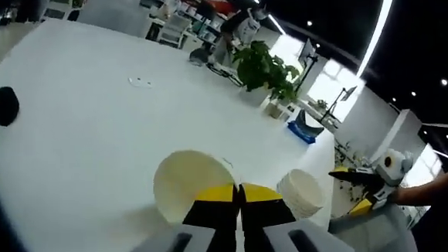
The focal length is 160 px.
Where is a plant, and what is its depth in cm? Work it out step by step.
Pixel: (259, 69)
Edges: (255, 88), (280, 58)
Size in pixels = √((280 - 255)² + (88 - 58)²) = 39 px
Real size ≈ 20.4 cm
Depth = focal length × real size / size in pixels = 160 × 20.4 / 39 = 83.7 cm
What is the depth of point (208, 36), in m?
5.560
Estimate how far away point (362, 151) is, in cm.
387.5
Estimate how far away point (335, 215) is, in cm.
154.1
